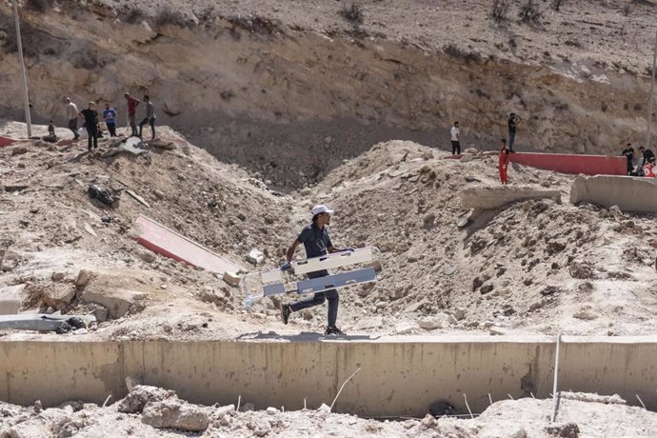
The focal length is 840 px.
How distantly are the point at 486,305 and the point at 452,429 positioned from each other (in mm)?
4563

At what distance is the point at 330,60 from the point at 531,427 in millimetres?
16885

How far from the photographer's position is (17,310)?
9.22m

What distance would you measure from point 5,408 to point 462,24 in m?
20.7

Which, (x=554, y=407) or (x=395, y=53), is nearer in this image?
(x=554, y=407)

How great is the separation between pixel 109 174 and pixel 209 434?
929 centimetres

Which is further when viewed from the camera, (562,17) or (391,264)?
(562,17)

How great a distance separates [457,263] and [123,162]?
6.53m

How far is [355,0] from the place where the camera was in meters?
25.2

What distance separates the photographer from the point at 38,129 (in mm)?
19203

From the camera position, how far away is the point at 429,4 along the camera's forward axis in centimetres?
2678

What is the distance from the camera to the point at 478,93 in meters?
23.2

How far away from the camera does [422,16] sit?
25.0 m

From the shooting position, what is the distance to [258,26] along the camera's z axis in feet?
72.0

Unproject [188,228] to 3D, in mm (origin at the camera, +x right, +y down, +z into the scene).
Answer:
(-2500, 178, 14945)

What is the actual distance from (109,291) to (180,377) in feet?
6.43

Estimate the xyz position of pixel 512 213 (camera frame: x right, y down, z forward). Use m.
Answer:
(2.91, -0.08, 13.25)

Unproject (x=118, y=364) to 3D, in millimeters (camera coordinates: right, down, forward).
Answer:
(-1825, 1262, 7301)

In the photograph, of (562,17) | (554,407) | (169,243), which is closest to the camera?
(554,407)

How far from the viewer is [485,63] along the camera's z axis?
2325 centimetres

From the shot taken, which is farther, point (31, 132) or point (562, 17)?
point (562, 17)

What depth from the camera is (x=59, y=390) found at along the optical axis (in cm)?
729

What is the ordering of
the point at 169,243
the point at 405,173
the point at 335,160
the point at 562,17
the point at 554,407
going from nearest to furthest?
the point at 554,407, the point at 169,243, the point at 405,173, the point at 335,160, the point at 562,17
